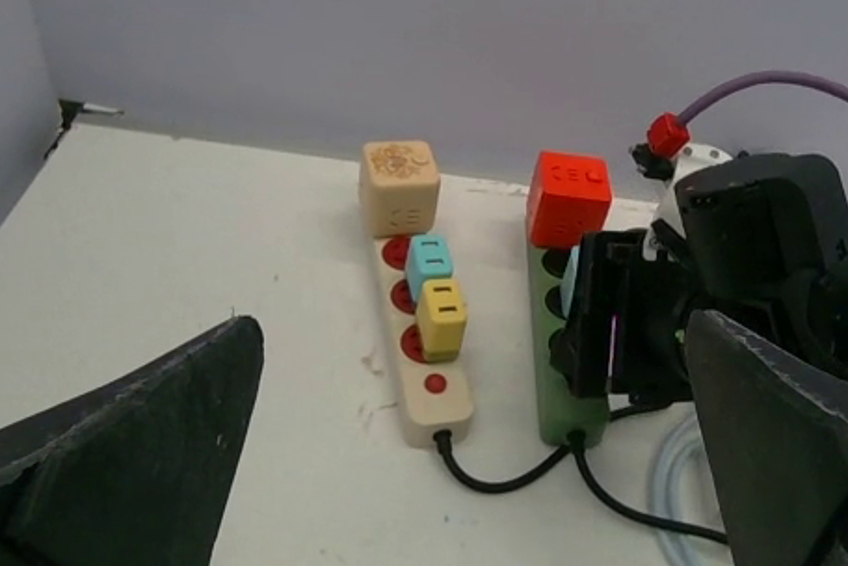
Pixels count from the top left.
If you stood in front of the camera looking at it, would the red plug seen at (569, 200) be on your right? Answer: No.
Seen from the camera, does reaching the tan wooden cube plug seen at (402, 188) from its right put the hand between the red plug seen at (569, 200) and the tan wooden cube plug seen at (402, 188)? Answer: Yes.
